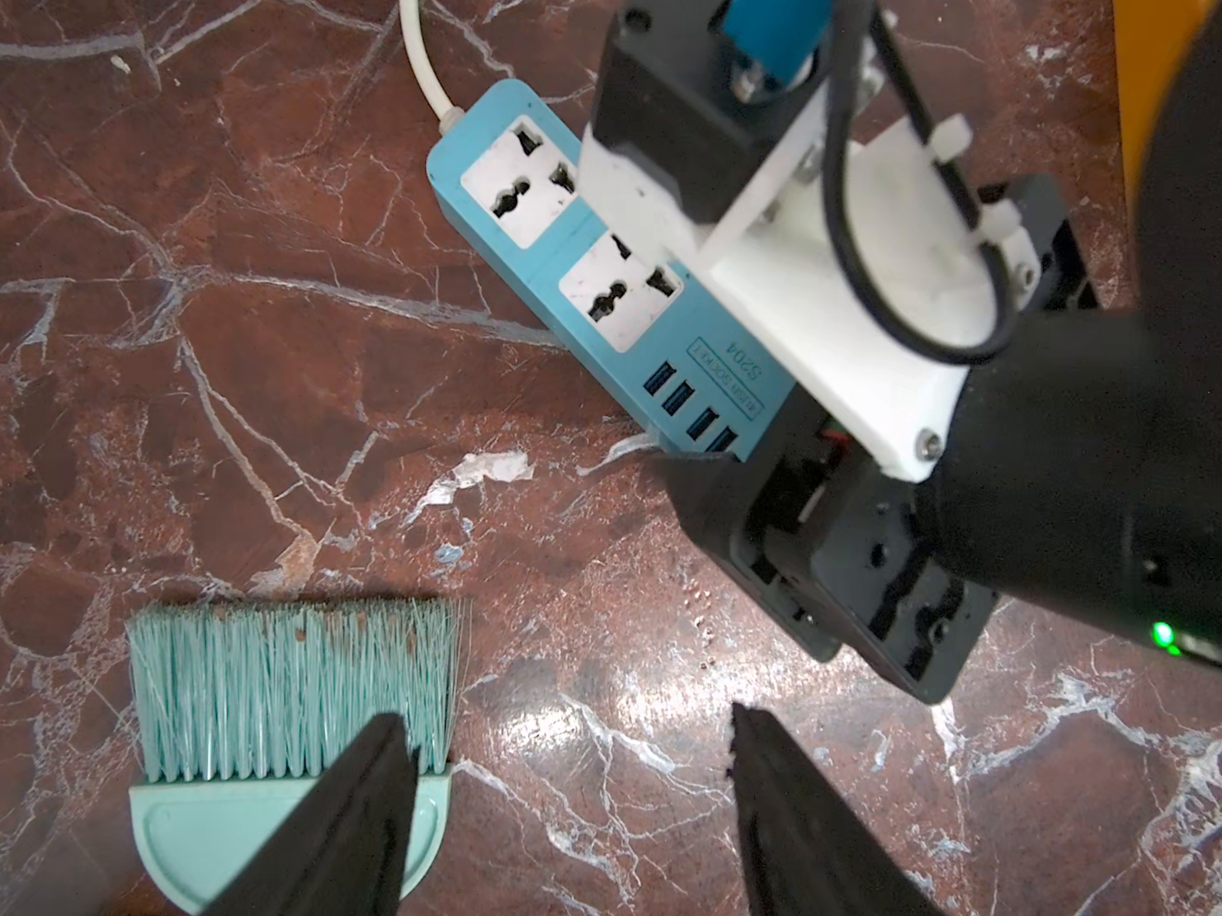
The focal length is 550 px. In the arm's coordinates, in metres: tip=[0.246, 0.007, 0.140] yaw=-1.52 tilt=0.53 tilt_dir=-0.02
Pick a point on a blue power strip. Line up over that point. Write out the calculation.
Blue power strip: pixel (698, 382)
Going straight down, the gripper lands at: (557, 578)
Offset right in the image ≈ 0.051 m
Offset up in the image ≈ 0.071 m
Image right, in the arm's axes = (cos(yaw), sin(yaw)) = (cos(-1.52), sin(-1.52)) = (0.051, -0.999)
Image up, in the arm's axes = (-sin(yaw), cos(yaw)) = (0.999, 0.051)
Move = offset right * image right + offset up * image up = 0.051 * (0.051, -0.999) + 0.071 * (0.999, 0.051) = (0.074, -0.047) m
New position = tip + move = (0.246, 0.007) + (0.074, -0.047) = (0.320, -0.040) m
Length of the move = sqrt(0.074^2 + (-0.047)^2) = 0.088 m
Already lined up (within 0.02 m)? 0.088 >= 0.02, so no
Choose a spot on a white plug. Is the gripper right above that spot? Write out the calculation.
White plug: pixel (516, 179)
Going straight down, the gripper lands at: (557, 578)
Offset right in the image ≈ -0.015 m
Offset up in the image ≈ 0.139 m
Image right, in the arm's axes = (cos(yaw), sin(yaw)) = (cos(-1.52), sin(-1.52)) = (0.051, -0.999)
Image up, in the arm's axes = (-sin(yaw), cos(yaw)) = (0.999, 0.051)
Move = offset right * image right + offset up * image up = -0.015 * (0.051, -0.999) + 0.139 * (0.999, 0.051) = (0.138, 0.022) m
New position = tip + move = (0.246, 0.007) + (0.138, 0.022) = (0.384, 0.029) m
Length of the move = sqrt(0.138^2 + 0.022^2) = 0.140 m
Lined up (within 0.02 m)? 0.140 >= 0.02, so no
